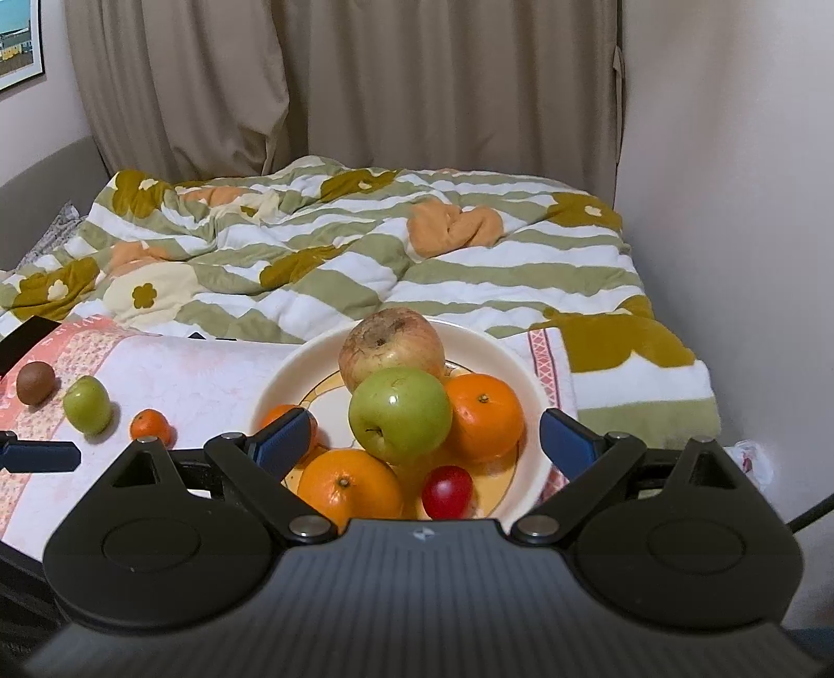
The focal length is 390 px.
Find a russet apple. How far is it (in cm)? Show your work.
Pixel: (391, 347)
Edge pixels: (339, 354), (441, 340)
Size in pixels = √((441 - 339)² + (354 - 340)²) = 103 px
Actual size ≈ 6.7 cm
Distance = focal length × actual size / size in pixels = 390 × 6.7 / 103 = 25.4 cm
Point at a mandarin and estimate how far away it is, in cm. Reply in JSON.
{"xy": [150, 426], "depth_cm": 23.8}
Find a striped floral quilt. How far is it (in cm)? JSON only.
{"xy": [365, 245], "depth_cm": 74.2}
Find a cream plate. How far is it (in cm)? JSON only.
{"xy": [290, 373], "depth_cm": 27.6}
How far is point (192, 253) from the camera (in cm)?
86.7
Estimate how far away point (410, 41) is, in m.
1.028
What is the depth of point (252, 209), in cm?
100.4
